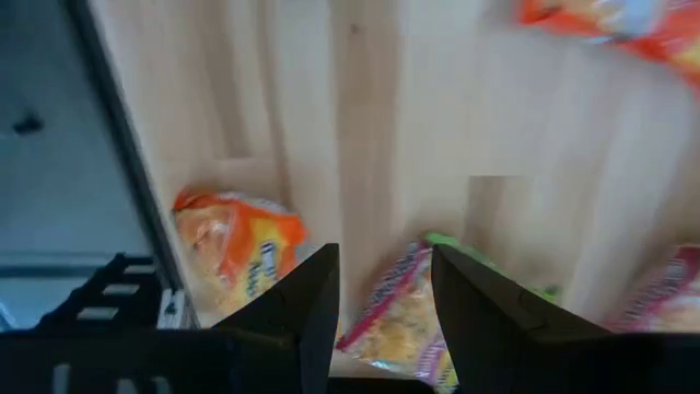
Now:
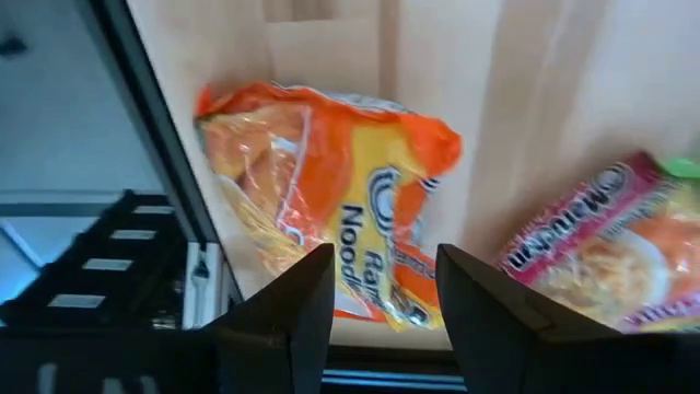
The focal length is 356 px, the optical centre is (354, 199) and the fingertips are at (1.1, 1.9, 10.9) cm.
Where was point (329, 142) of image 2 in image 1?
[244, 226]
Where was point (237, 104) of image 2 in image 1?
[197, 203]
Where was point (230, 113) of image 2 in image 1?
[192, 208]
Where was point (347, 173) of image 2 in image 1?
[251, 244]
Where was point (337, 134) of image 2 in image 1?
[247, 221]
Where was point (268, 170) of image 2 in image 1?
[210, 242]
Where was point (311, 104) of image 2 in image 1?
[234, 206]
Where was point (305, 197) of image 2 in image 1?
[229, 258]
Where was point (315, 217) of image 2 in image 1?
[234, 269]
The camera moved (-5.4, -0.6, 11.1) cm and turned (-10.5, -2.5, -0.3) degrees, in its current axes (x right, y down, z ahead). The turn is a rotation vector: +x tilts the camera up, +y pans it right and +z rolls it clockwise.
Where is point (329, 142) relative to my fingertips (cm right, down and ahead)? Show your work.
Match in image 1: (244, 226)
Lens distortion: small
With the camera's turn undone = (244, 226) rotated by (10.5, 2.5, 0.3) degrees = (261, 160)
Disparity in x = 261 - 329 = -68 px
Pixels from centre = 261 - 354 = -93 px
Depth = (focal length * move right - pixels from centre * move ahead) / disparity = (356 * (-5.4) - (-93) * 11.1) / (-68) = (-1922.4 - (-1032.3)) / (-68) = -890.1 / (-68) = 13.1 cm
Right of the camera = (x - centre x) * depth / focal length = (329 - 354) * 13.1 / 356 = -0.9 cm
Down from the camera = (y - centre y) * depth / focal length = (142 - 199) * 13.1 / 356 = -2.1 cm
Offset = (right, down, depth) - fingertips = (-0.9, -2.1, 13.1) - (1.1, 1.9, 10.9) = (-2.0, -4.0, 2.2) cm
Between the fingers? no
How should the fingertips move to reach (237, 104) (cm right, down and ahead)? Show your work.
Match in image 1: (197, 203)
Lens distortion: small
With the camera's turn undone = (197, 203) rotated by (10.5, 2.5, 0.3) degrees = (213, 137)
Disparity in y = 137 - 104 = 33 px
Pixels from centre = 137 - 199 = -62 px
Depth = (focal length * move down - pixels from centre * move ahead) / disparity = (356 * (-0.6) - (-62) * 11.1) / 33 = (-213.6 - (-688.2)) / 33 = 474.6 / 33 = 14.4 cm
Right of the camera = (x - centre x) * depth / focal length = (237 - 354) * 14.4 / 356 = -4.7 cm
Down from the camera = (y - centre y) * depth / focal length = (104 - 199) * 14.4 / 356 = -3.8 cm
Offset = (right, down, depth) - fingertips = (-4.7, -3.8, 14.4) - (1.1, 1.9, 10.9) = (-5.8, -5.7, 3.5) cm
Between the fingers? no
